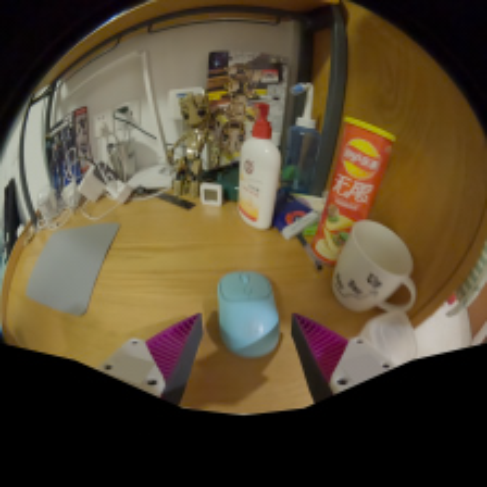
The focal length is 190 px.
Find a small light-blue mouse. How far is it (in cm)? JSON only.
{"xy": [248, 318], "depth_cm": 17.4}
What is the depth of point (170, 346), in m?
0.099
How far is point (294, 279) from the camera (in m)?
0.255
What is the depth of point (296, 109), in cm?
39.6
